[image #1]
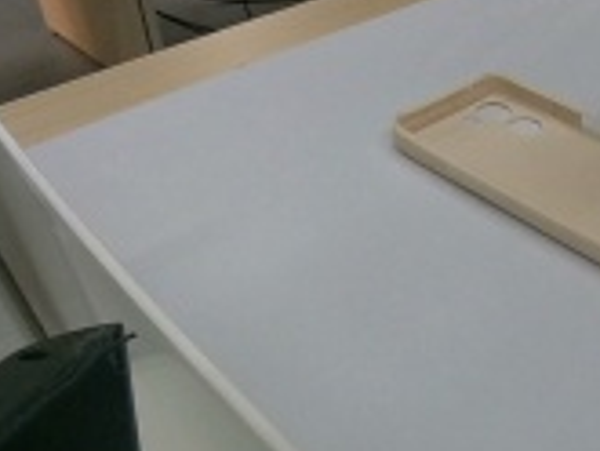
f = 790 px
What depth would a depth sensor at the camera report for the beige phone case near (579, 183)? 35.0 cm
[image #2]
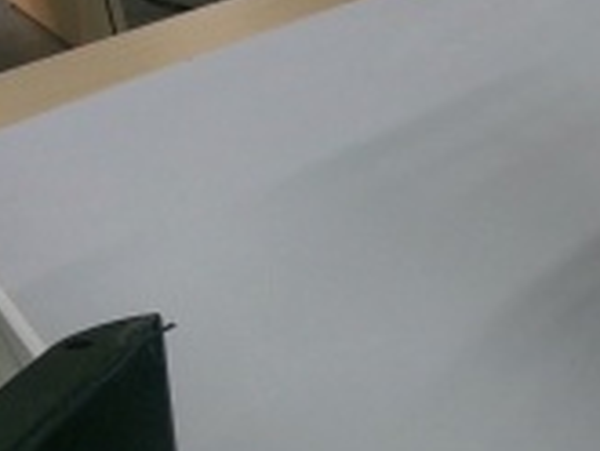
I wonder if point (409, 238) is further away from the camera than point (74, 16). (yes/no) no
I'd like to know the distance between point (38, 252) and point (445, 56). 24.1 cm
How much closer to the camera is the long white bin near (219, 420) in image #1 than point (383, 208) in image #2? 18.4 cm
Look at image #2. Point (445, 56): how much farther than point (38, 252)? 11.2 cm
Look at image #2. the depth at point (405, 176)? 35.9 cm
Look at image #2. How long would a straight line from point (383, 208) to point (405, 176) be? 2.5 cm
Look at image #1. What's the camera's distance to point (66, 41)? 218.0 cm
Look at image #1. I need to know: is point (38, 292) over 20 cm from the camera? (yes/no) yes
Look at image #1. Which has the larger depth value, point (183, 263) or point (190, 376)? point (183, 263)
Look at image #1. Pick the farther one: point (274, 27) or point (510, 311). point (274, 27)
